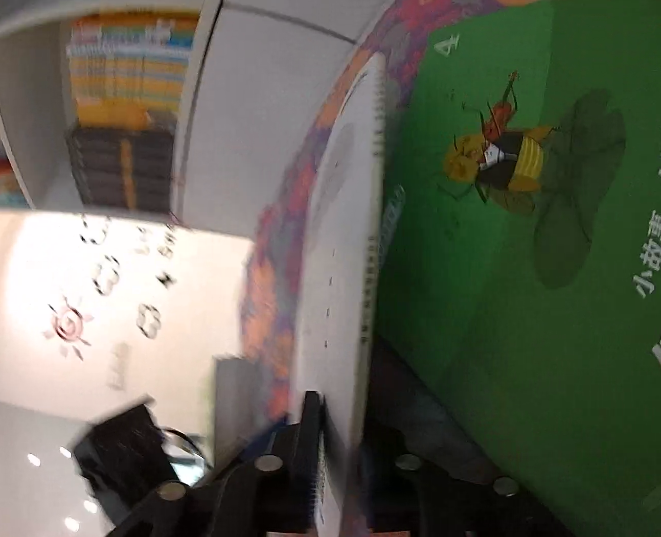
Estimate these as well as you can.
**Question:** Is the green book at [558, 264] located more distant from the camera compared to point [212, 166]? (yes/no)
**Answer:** No.

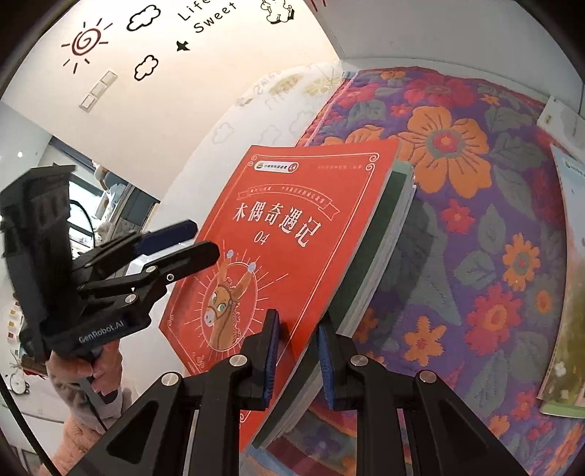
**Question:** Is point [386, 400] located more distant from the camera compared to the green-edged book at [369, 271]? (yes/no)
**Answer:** No.

